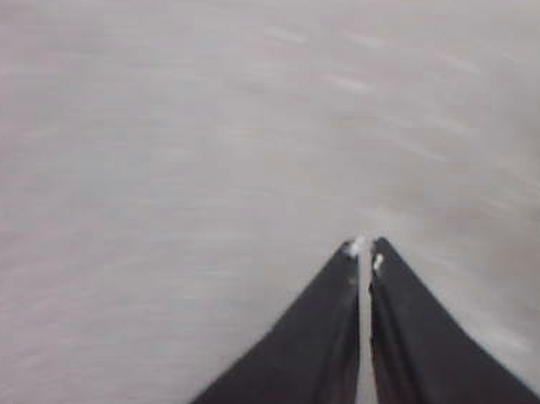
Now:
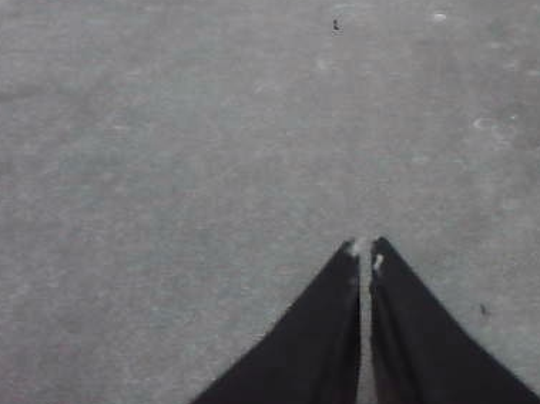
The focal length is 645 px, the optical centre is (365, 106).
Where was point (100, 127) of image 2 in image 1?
[2, 197]
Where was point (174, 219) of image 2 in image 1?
[73, 309]
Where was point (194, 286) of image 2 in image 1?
[89, 386]
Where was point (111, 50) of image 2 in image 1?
[19, 104]
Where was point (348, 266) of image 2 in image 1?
on the gripper
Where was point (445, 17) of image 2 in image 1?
[357, 87]
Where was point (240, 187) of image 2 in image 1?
[142, 274]
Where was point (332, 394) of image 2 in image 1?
on the gripper
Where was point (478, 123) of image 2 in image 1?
[376, 209]
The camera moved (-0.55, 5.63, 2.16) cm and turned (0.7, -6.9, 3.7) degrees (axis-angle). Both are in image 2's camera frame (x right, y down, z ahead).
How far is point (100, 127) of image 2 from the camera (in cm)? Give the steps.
Same point in image 1: (2, 197)
Lens distortion: small
Without the rotation = (2, 197) rotated by (-0.7, 6.9, -3.7) degrees = (104, 219)
Parallax in y = 219 − 127 = 92 px
Pixels from centre = 219 − 106 = 113 px
Depth = (focal length × move down − pixels from centre × move ahead) ÷ parallax = (645 × 5.63 − 113 × 2.16) ÷ 92 = (3631.35 − 244.08) ÷ 92 = 3387.27 ÷ 92 = 36.8 cm
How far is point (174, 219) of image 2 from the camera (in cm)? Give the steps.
Same point in image 1: (73, 309)
Lens distortion: small
Without the rotation = (73, 309) rotated by (-0.7, 6.9, -3.7) degrees = (174, 324)
Parallax in y = 324 − 219 = 105 px
Pixels from centre = 324 − 106 = 218 px
Depth = (focal length × move down − pixels from centre × move ahead) ÷ parallax = (645 × 5.63 − 218 × 2.16) ÷ 105 = (3631.35 − 470.88) ÷ 105 = 3160.47 ÷ 105 = 30.1 cm
